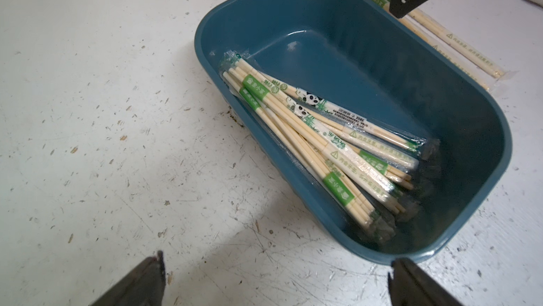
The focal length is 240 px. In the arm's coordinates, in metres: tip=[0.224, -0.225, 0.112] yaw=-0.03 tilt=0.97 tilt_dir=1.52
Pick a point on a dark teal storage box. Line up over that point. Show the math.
Dark teal storage box: pixel (310, 29)
Spot straight below the gripper: (275, 271)
Error right in the picture ≈ 0.045 m
Error up in the picture ≈ 0.253 m
Picture right, in the arm's axes = (cos(yaw), sin(yaw)) = (cos(-0.03), sin(-0.03)) = (1.000, -0.030)
Picture up, in the arm's axes = (-sin(yaw), cos(yaw)) = (0.030, 1.000)
Move = error right · picture right + error up · picture up = 0.045 · (1.000, -0.030) + 0.253 · (0.030, 1.000) = (0.053, 0.252) m
New position = tip + move = (0.224, -0.225) + (0.053, 0.252) = (0.277, 0.027) m
Length of the move = √(0.053² + 0.252²) = 0.258 m
Lined up before moving (within 0.02 m)? 0.258 ≥ 0.02, so no
